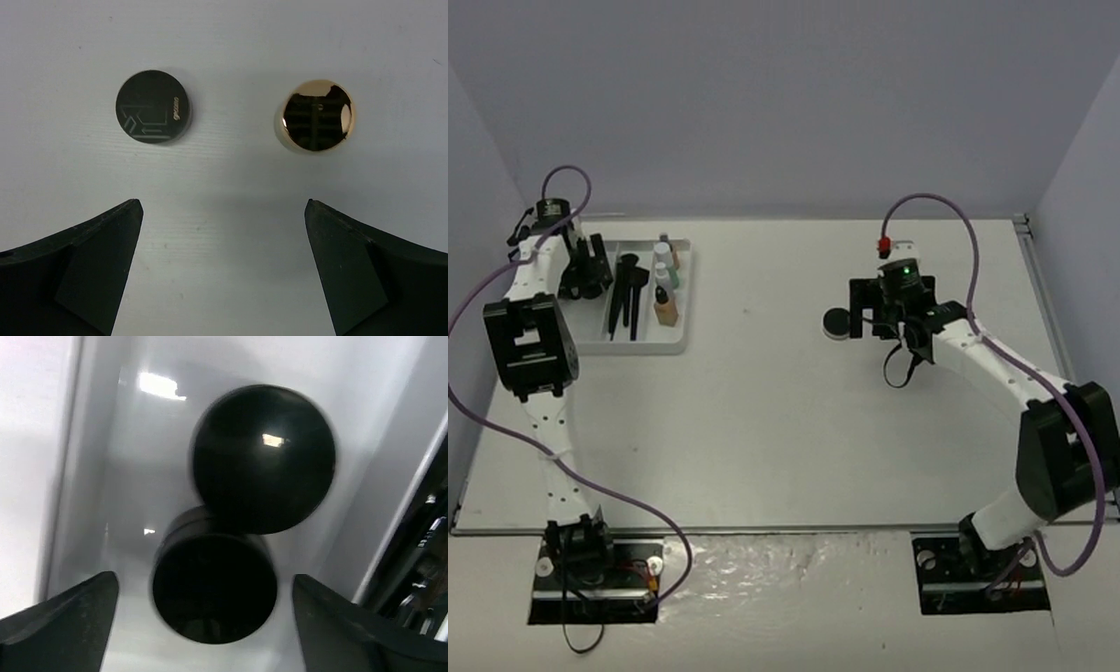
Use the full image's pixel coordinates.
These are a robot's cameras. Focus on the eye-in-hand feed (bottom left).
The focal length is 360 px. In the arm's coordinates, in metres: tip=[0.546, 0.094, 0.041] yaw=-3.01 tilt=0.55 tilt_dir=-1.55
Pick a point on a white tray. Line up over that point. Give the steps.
White tray: pixel (103, 451)
Where the gripper would land: (205, 580)
Offset right in the image ~ -0.037 m
Offset up in the image ~ 0.052 m
Image right, in the arm's axes = (cos(yaw), sin(yaw)) = (cos(-3.01), sin(-3.01)) = (-0.991, -0.131)
Image up, in the arm's axes = (-sin(yaw), cos(yaw)) = (0.131, -0.991)
Move = offset right * image right + offset up * image up = -0.037 * (-0.991, -0.131) + 0.052 * (0.131, -0.991) = (0.043, -0.047) m
Target = tip + move = (0.546, 0.094) + (0.043, -0.047) = (0.589, 0.047) m
Length of the move = sqrt(0.043**2 + (-0.047)**2) = 0.064 m
Lined up to begin with (within 0.02 m)? 0.064 >= 0.02, so no
